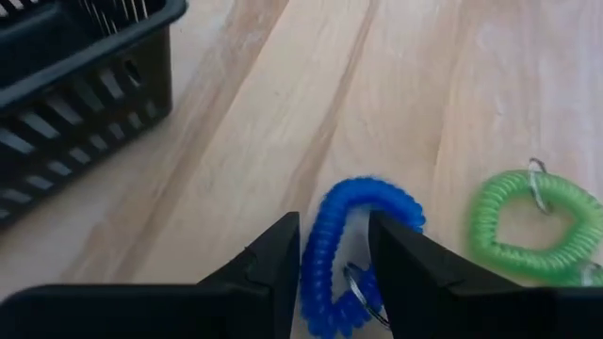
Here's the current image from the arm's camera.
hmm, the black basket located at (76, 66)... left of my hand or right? Easy: left.
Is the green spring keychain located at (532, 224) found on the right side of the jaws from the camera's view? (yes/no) yes
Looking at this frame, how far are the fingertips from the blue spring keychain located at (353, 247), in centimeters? About 1.2 centimeters straight-line.
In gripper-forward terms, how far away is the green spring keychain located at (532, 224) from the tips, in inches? 0.3 inches forward.
